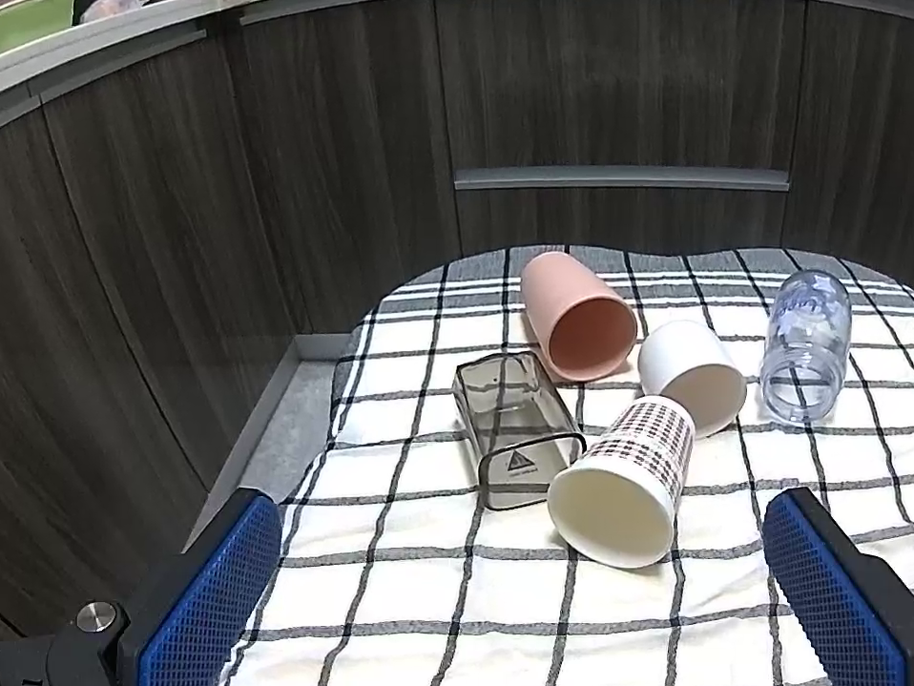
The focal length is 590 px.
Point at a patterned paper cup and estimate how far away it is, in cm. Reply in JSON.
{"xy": [624, 481], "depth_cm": 29.0}
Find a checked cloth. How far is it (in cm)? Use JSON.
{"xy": [529, 681], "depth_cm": 26.3}
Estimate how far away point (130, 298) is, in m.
0.671
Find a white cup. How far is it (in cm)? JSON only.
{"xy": [691, 373], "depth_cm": 36.9}
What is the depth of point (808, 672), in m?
0.246
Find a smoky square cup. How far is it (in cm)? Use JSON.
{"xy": [513, 428], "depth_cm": 36.1}
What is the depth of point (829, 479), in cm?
35.7
